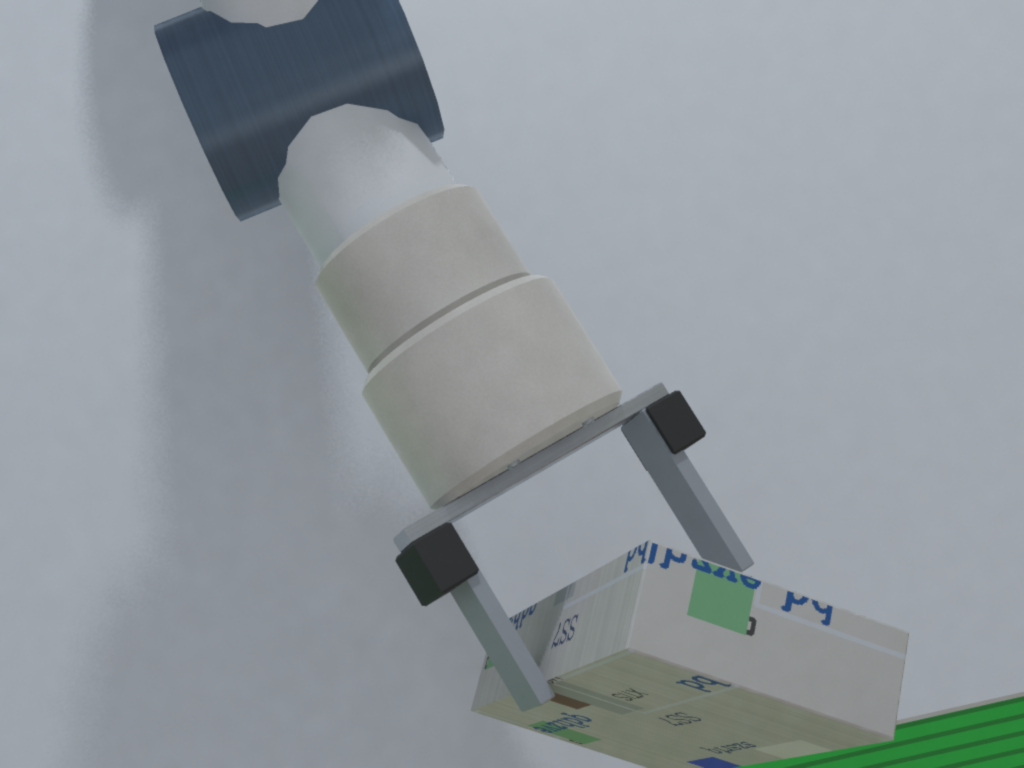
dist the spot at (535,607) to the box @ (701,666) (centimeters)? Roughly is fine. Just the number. 12
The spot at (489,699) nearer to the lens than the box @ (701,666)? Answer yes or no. no
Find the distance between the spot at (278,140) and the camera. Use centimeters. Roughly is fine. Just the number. 53
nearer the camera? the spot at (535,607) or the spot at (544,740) spot at (535,607)
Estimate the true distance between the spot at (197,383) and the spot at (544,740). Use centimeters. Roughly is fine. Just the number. 23
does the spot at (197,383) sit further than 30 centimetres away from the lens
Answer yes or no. yes
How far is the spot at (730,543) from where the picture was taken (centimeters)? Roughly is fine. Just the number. 54
